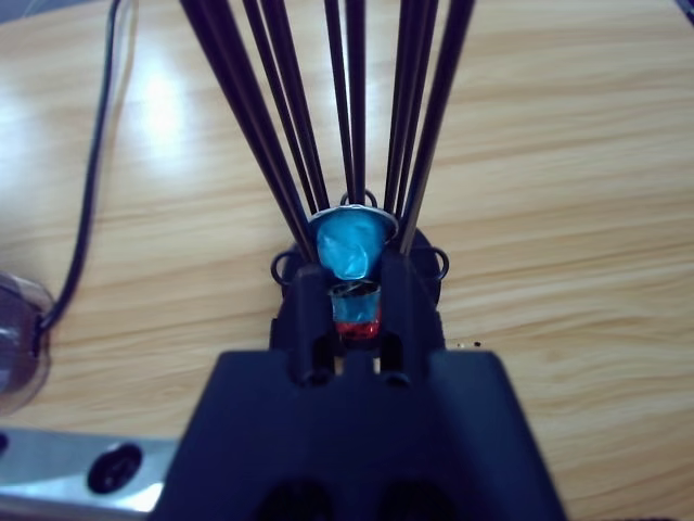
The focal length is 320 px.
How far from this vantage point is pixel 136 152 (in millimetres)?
266

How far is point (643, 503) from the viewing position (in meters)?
0.186

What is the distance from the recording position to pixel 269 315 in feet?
0.735

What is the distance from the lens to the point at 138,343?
21.8 centimetres

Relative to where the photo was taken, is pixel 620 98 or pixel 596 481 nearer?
pixel 596 481

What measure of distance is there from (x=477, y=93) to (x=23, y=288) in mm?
380

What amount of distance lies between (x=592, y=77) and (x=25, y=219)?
1.645 ft

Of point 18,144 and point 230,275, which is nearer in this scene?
point 230,275

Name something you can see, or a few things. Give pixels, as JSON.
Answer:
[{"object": "blue capsule", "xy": [354, 248]}]

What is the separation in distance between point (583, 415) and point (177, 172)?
0.342m

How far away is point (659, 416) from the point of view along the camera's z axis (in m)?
0.202

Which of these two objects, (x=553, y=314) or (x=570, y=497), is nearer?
(x=570, y=497)

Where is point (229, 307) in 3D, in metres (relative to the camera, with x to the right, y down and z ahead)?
(-0.089, 0.022, 0.225)

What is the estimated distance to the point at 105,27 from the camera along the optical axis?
31.4 centimetres

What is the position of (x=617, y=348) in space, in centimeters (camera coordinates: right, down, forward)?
(17.8, 5.0, 21.6)

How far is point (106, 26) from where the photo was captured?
0.314m

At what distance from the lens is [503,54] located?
29.9 cm

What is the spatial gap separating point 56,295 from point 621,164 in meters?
0.449
